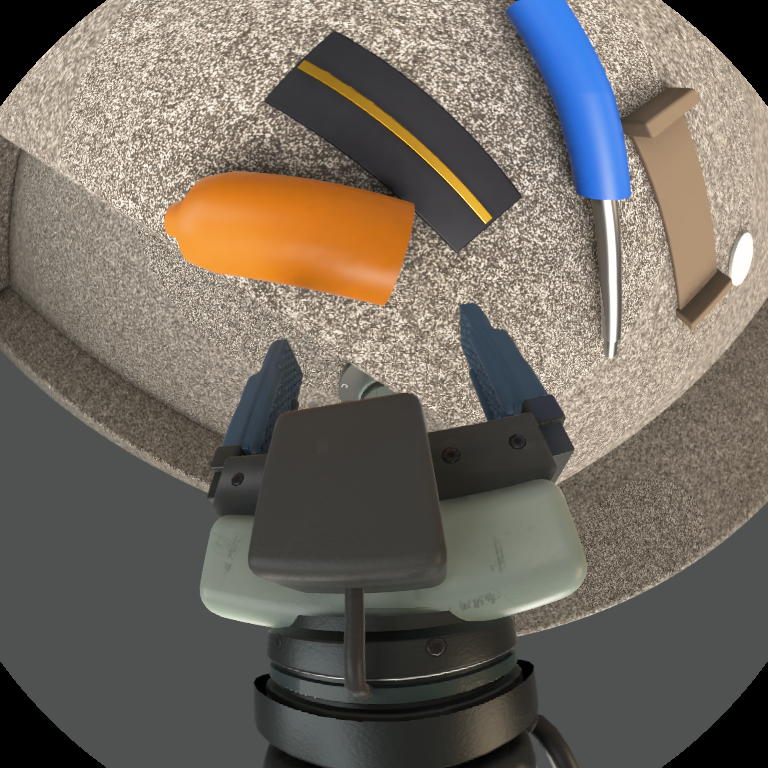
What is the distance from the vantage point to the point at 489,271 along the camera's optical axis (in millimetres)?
205

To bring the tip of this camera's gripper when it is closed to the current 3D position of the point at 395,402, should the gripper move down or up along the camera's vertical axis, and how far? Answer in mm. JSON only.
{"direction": "down", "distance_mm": 27}

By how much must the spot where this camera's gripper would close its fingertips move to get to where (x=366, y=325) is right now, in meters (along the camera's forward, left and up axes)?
(0.079, 0.010, 0.025)

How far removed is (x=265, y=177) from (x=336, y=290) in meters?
0.08

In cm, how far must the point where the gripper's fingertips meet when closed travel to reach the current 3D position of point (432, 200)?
10.8

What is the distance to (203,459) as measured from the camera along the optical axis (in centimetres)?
136.9

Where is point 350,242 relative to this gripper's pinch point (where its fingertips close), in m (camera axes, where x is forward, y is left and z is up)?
(-0.028, 0.012, 0.046)

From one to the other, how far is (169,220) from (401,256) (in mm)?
150

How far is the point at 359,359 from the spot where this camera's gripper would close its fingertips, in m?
0.11

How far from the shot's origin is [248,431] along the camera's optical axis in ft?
0.34

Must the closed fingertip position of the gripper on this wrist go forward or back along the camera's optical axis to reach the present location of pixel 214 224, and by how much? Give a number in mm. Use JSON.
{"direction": "back", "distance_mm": 42}

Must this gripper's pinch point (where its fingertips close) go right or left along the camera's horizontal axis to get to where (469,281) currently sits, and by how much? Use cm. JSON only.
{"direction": "right", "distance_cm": 7.3}

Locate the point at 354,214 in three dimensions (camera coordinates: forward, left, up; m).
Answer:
(0.124, 0.015, 0.084)

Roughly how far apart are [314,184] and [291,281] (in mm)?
57

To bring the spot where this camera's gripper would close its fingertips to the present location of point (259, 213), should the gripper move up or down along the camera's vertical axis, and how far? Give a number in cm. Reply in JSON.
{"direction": "up", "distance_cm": 6.2}

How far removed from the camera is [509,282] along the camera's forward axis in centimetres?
21.2

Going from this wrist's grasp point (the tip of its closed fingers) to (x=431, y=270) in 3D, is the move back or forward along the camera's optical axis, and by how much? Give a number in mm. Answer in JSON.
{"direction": "forward", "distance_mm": 49}

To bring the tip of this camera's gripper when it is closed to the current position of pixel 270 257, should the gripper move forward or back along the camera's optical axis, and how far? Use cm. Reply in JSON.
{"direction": "back", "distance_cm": 2.6}

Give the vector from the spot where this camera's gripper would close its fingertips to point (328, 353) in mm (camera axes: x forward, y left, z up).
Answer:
(1041, 232, 106)

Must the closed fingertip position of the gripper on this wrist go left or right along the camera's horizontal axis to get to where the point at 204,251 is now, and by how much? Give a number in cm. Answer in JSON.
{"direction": "left", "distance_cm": 9.5}
